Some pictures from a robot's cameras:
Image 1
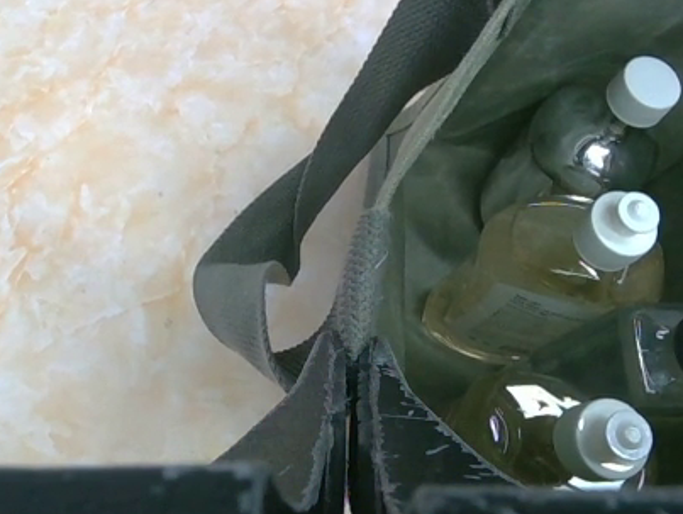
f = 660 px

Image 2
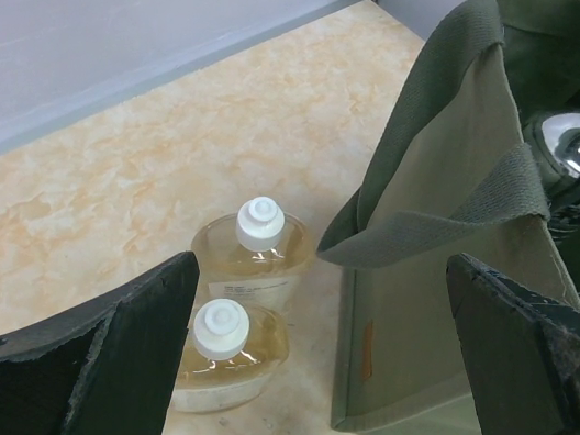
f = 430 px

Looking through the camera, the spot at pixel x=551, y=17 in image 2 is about 270 mm away.
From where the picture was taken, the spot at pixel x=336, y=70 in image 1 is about 495 mm away.
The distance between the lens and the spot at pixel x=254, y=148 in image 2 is 536 mm.
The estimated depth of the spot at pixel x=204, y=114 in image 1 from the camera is 467 mm.
